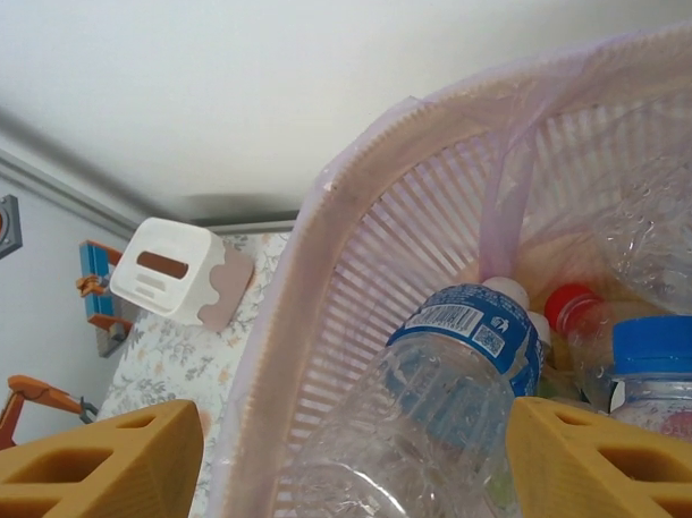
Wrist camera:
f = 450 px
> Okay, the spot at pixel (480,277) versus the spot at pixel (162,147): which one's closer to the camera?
the spot at pixel (480,277)
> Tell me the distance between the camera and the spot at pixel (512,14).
0.306 metres
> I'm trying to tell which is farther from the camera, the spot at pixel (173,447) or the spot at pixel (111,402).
the spot at pixel (111,402)
